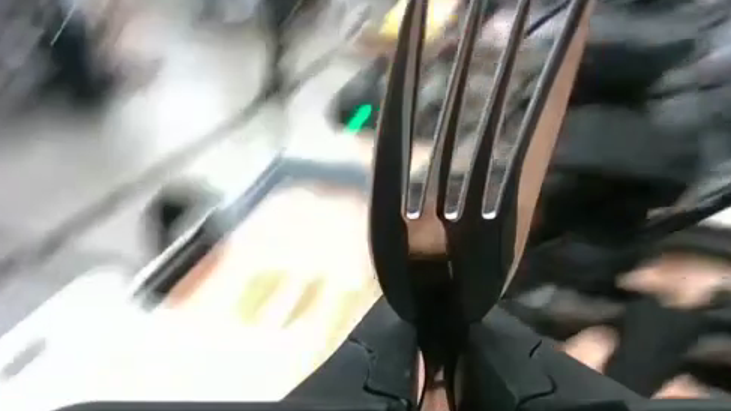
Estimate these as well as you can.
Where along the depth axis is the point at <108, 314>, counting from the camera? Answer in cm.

38.1 cm from the camera.

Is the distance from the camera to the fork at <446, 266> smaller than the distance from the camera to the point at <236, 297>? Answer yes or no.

Yes.

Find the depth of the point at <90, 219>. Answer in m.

Approximately 2.025 m.

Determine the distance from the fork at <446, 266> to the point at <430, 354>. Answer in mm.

My estimate is 16 mm.

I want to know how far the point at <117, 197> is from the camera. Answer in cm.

I'd say 217.6 cm.

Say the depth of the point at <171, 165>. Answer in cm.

That's 242.9 cm.

